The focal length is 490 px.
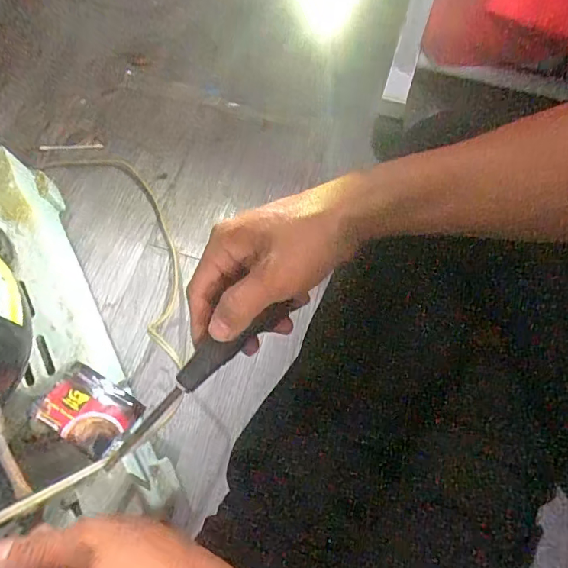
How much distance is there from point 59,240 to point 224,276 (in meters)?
0.268

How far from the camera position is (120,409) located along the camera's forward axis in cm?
39.6

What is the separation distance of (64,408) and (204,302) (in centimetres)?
15.3

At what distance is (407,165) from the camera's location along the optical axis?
0.310 m

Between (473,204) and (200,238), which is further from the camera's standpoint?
(200,238)

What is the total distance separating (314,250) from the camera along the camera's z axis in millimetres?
296

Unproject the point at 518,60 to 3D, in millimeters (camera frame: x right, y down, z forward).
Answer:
(249, -237, 519)

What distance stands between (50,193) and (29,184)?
0.109ft

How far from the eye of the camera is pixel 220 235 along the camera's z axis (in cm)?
31.0

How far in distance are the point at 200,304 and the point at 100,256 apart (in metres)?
0.240

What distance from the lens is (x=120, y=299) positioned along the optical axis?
50.2 centimetres

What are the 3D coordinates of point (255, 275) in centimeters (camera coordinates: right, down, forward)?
(-1.7, -0.5, 29.2)

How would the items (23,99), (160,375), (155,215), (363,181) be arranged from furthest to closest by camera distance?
(23,99) > (155,215) > (160,375) > (363,181)

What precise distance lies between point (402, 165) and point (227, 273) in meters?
0.131

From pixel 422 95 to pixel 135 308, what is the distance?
0.410 m

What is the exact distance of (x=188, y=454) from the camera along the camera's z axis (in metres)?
0.458

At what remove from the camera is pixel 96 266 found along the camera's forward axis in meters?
0.516

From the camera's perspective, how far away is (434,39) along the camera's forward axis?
50.1 centimetres

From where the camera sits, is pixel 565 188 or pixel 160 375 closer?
pixel 565 188

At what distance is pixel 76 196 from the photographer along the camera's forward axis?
1.784 feet

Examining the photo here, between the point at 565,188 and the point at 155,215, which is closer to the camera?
the point at 565,188

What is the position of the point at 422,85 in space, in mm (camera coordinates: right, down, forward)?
(158, -227, 558)

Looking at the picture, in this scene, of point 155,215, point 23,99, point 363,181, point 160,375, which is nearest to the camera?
point 363,181
